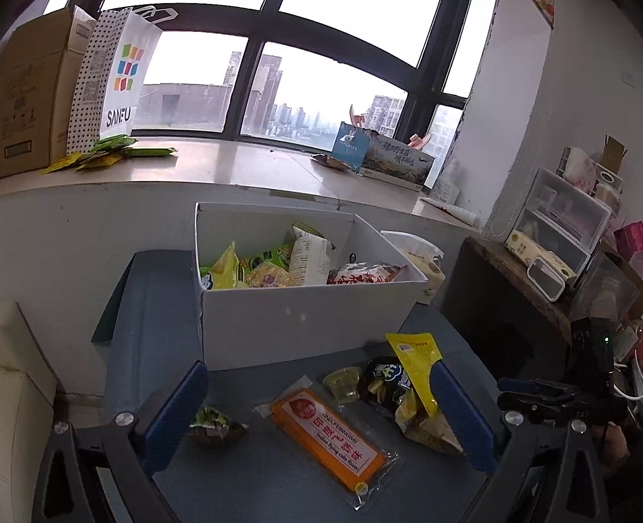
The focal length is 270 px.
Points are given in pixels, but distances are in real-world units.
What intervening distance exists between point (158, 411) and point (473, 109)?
1122 millimetres

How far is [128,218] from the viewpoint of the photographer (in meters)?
0.377

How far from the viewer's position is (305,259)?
0.372 metres

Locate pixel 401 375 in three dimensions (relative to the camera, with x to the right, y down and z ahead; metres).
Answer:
(0.092, 0.130, 0.279)

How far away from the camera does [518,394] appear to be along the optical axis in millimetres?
174

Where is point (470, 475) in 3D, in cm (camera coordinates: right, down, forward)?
(19.0, 26.4, 21.7)

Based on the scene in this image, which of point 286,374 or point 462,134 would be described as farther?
point 462,134

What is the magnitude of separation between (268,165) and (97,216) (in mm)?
409

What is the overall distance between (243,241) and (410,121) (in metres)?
1.008

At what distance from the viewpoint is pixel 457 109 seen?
88.5 cm

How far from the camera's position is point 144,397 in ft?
0.689

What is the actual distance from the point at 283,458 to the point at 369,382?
0.422 feet

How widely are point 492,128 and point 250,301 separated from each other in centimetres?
95.1

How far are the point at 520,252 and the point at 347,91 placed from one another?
2.884 feet

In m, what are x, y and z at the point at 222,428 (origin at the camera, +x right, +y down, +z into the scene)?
(-0.084, 0.139, 0.183)

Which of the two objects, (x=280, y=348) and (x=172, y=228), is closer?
(x=280, y=348)

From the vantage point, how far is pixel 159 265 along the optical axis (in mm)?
399

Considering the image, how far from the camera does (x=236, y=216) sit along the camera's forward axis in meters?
0.399

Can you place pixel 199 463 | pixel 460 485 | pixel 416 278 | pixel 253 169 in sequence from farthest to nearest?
pixel 253 169
pixel 416 278
pixel 460 485
pixel 199 463

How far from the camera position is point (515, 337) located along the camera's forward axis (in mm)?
1090

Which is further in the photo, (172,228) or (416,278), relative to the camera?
(172,228)

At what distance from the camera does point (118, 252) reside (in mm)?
396

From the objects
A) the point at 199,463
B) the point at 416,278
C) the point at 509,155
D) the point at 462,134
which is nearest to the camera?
the point at 199,463
